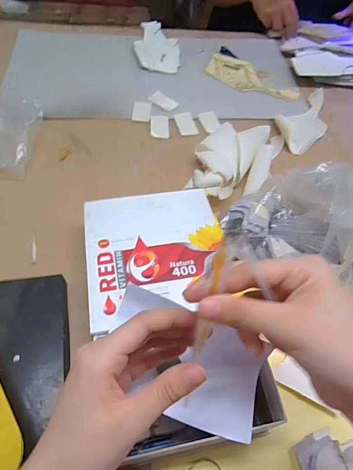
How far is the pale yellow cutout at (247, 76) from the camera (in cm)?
69.3
